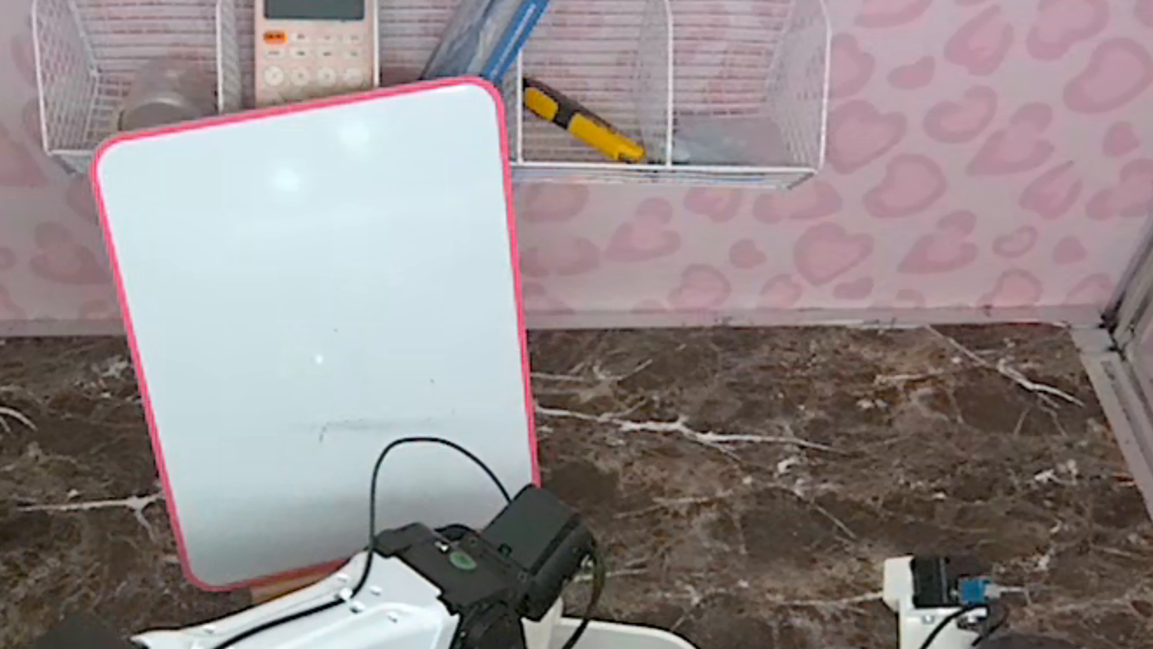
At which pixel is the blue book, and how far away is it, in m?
(499, 11), 0.892 m
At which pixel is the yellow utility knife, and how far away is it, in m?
(590, 129), 1.001 m
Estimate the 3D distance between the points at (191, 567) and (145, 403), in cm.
13.6
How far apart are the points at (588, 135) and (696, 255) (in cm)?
25.5
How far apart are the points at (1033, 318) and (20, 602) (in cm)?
95.5
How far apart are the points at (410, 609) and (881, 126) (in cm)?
69.5
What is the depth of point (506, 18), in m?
0.879
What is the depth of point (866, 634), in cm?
102.0
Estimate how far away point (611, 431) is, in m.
1.150
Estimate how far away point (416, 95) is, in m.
0.873
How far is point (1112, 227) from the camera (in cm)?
119.7
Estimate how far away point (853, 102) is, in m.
1.095
